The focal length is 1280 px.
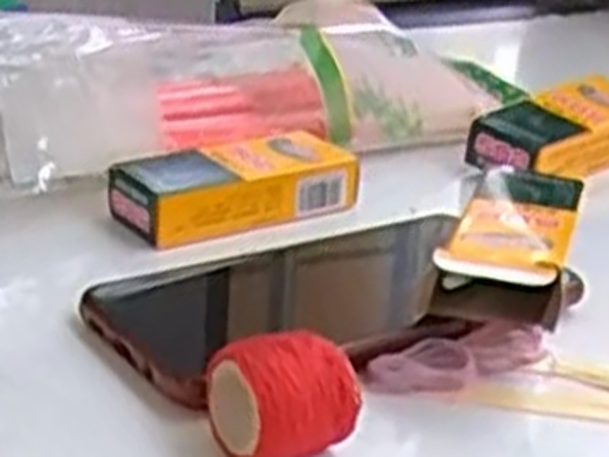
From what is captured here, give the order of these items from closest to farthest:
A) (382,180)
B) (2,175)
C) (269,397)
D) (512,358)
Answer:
(269,397) < (512,358) < (2,175) < (382,180)

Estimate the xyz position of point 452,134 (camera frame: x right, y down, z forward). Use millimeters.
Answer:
(69, -44, 607)

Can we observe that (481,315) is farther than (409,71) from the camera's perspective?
No

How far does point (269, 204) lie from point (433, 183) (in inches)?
4.30

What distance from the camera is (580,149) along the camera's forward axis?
575 millimetres

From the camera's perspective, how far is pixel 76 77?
19.78 inches

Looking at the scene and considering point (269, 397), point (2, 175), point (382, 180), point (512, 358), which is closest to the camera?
point (269, 397)

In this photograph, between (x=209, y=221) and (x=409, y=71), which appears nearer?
(x=209, y=221)

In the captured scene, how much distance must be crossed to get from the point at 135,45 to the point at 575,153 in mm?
198

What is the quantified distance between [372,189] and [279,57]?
0.08m

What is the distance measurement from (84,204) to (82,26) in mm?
70

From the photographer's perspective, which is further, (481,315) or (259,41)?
(259,41)

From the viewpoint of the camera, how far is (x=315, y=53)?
580 millimetres

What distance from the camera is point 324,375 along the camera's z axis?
0.35 m

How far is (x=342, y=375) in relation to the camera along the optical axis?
1.160 feet

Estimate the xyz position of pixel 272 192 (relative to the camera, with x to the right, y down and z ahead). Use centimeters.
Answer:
(-1.3, -1.4, 50.8)

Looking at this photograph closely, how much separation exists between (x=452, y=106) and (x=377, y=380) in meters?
0.24

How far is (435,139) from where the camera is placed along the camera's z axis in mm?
600

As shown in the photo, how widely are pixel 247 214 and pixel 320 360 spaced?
16.1cm

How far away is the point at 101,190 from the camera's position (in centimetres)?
50.4

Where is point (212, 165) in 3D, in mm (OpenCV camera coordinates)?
(-37, -26, 521)

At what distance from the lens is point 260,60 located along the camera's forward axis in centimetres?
59.4

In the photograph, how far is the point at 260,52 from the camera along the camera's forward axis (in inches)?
23.35
